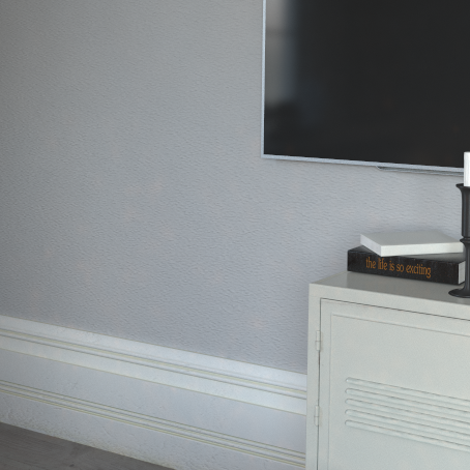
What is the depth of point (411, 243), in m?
2.144
